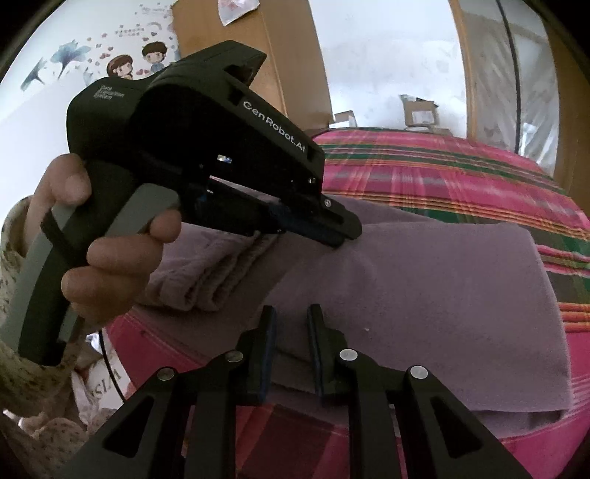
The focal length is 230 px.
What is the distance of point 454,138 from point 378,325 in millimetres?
625

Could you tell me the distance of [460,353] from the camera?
84 millimetres

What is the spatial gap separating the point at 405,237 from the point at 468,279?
2.01 inches

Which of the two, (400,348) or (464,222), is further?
(464,222)

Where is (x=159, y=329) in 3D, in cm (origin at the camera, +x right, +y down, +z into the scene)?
(-10.5, 6.0, 14.9)

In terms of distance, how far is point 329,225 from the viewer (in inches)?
5.38

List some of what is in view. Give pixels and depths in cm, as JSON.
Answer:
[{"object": "garment", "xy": [424, 280], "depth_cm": 11.5}]

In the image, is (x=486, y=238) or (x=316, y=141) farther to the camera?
(x=316, y=141)

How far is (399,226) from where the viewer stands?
14.6cm

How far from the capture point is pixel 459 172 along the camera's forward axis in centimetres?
27.5

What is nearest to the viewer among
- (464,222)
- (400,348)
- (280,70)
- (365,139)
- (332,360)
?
(332,360)

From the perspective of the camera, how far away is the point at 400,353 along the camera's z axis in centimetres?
9.4

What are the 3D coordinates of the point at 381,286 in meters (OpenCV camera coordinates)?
(0.049, 0.019, 0.120)

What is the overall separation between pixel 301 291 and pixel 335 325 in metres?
0.030

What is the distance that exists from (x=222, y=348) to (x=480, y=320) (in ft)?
0.493

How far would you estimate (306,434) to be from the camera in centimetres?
8.5

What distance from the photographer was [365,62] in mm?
1041

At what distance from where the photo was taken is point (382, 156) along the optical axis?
0.361 meters
